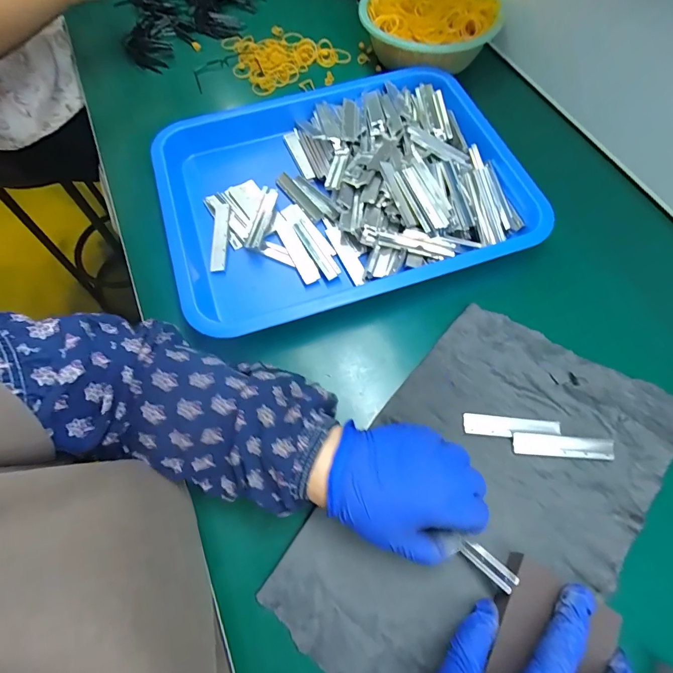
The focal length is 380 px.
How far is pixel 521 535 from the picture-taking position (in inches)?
11.73

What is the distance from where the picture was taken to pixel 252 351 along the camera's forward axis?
1.178 ft

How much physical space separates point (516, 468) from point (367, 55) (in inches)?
23.65

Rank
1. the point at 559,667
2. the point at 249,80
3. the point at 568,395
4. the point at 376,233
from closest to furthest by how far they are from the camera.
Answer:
1. the point at 559,667
2. the point at 568,395
3. the point at 376,233
4. the point at 249,80

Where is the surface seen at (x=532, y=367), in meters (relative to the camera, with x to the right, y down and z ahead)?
(0.184, 0.029, 0.360)

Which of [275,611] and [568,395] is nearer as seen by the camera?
[275,611]

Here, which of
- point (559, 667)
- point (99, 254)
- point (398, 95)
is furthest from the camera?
point (99, 254)

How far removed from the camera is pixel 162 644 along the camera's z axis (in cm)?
20.7

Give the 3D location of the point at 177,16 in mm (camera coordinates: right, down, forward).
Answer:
(-258, -517, 620)

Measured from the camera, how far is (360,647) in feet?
0.886

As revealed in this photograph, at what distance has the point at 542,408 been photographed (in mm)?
343

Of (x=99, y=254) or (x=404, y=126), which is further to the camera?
(x=99, y=254)

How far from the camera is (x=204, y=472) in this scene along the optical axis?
0.280 meters

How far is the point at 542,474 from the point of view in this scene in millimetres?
321

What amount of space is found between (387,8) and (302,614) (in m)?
0.699

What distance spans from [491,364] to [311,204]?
26.4cm

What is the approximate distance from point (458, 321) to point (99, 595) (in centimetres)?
33.3

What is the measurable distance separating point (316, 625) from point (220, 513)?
4.17 inches

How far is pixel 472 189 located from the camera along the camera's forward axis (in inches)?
16.07

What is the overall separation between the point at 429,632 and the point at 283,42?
737 millimetres

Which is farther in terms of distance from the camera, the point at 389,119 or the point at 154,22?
the point at 154,22

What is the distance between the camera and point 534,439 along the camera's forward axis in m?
0.328

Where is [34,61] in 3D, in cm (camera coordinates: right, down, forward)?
(-46.9, -42.8, 59.5)
